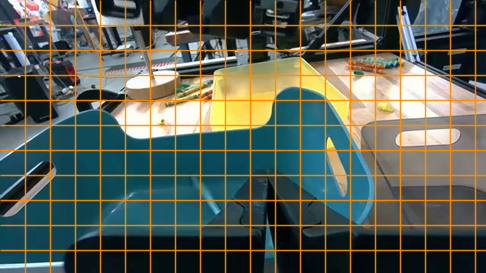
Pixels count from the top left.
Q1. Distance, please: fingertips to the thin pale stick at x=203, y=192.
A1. about 0.210 m

